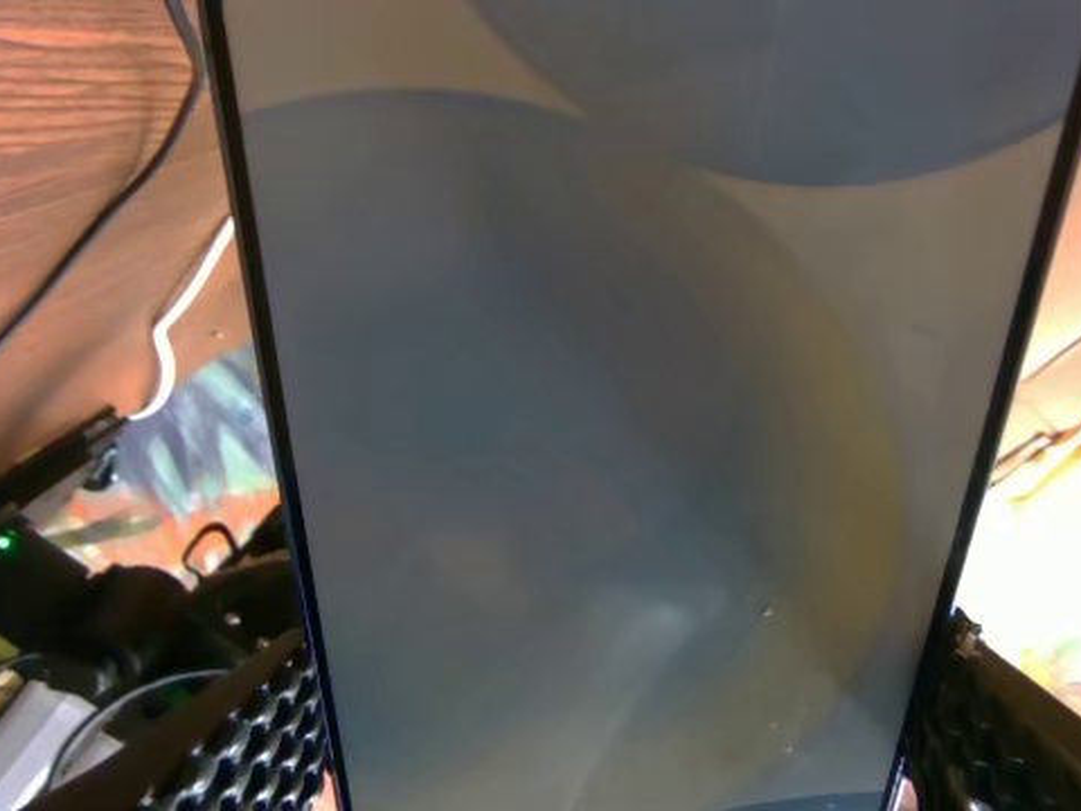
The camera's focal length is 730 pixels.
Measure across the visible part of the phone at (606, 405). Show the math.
True size ≈ 7.6 cm
Opposite edges: (269, 405), (1005, 405)
Size in pixels = 1005 - 269 = 736 px
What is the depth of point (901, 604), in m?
0.086
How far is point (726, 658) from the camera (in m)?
0.089
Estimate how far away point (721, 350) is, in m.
0.073
